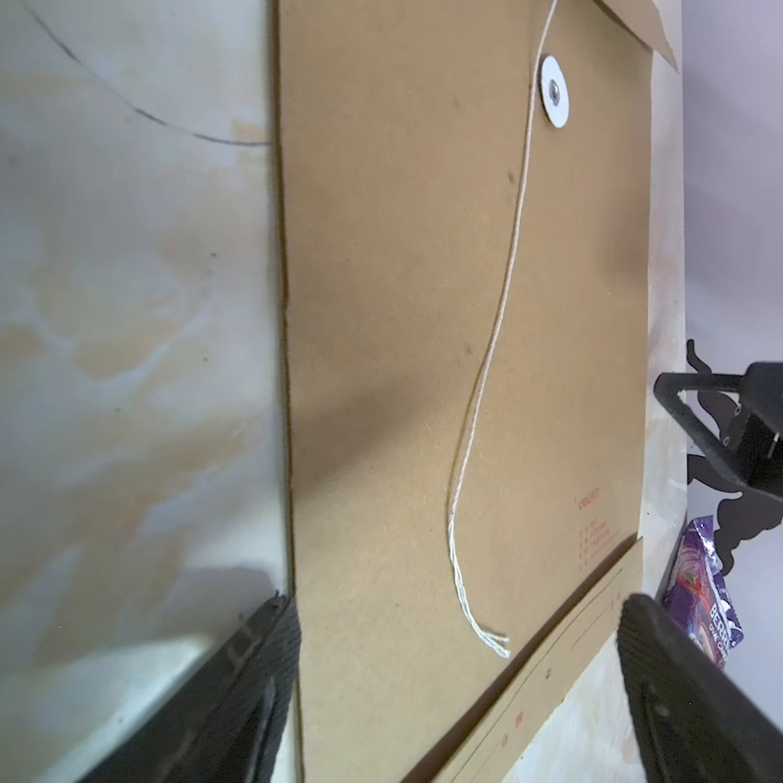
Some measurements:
By how much, and which way, is the round paper fastener disc off to the side of the gripper? 3.9 cm to the right
